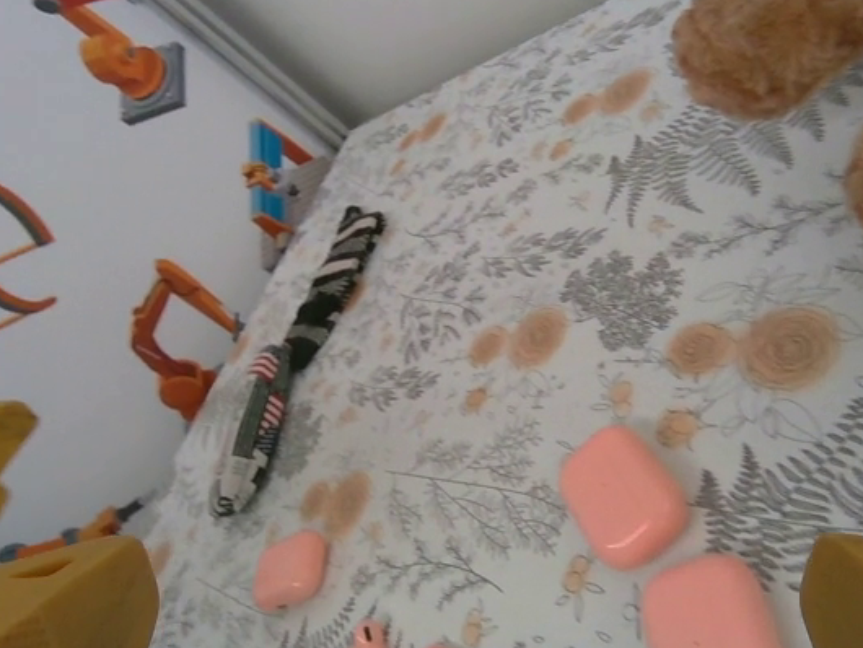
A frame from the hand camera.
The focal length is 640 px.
Given that the floral cloth at [606, 251] won't move, must the pink charging case at [290, 569] go left or right to reach it? Answer: right
For moving the floral cloth at [606, 251] to the pink charging case at [290, 569], state the direction in the image: up or down. Answer: down
